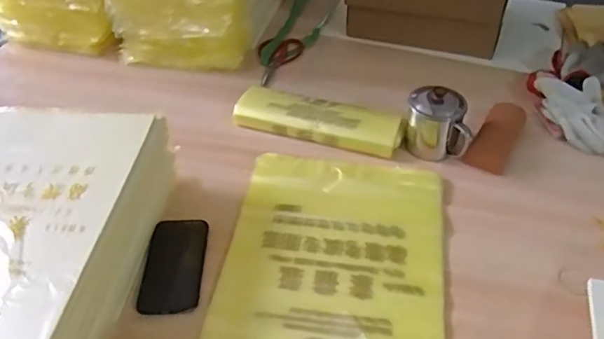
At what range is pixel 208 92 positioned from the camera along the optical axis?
3.383ft

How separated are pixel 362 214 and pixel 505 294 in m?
0.224

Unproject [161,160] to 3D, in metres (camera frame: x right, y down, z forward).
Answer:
(-0.207, -0.013, 0.765)

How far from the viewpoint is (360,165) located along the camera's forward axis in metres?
0.861

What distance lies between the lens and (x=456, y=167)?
87.2 cm

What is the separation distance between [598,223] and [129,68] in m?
0.942

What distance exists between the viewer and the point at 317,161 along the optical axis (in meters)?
0.868

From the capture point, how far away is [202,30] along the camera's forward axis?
1.030 metres

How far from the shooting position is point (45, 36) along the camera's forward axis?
3.765 feet

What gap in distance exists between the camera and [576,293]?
687 millimetres

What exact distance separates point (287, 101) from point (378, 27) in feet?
1.106

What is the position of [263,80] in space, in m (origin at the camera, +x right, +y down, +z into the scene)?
(-0.080, -0.183, 1.070)

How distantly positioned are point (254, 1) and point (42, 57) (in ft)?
1.576

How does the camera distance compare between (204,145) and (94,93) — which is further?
(94,93)

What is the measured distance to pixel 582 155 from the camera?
90.4 cm

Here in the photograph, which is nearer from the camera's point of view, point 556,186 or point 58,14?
point 556,186

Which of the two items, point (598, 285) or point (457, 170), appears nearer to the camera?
point (598, 285)

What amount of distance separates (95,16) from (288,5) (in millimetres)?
494

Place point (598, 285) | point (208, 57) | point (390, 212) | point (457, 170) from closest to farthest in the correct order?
point (598, 285), point (390, 212), point (457, 170), point (208, 57)

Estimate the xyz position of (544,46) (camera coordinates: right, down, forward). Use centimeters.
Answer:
(56.9, -28.8, 121.6)

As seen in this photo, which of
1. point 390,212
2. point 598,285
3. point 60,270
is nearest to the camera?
point 60,270

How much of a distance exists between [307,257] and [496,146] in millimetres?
407

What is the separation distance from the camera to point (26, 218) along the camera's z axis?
600 millimetres
